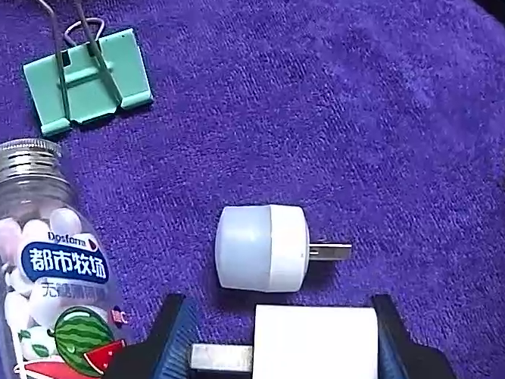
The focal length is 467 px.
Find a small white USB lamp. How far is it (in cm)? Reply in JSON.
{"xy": [258, 249], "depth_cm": 11.3}
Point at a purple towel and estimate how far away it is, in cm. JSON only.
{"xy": [324, 40], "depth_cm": 17.3}
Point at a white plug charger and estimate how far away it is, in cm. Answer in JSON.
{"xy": [314, 358], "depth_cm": 9.6}
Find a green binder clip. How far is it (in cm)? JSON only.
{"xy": [88, 86], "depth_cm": 14.7}
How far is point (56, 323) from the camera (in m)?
0.093
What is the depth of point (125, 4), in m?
0.176
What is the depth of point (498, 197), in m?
0.147
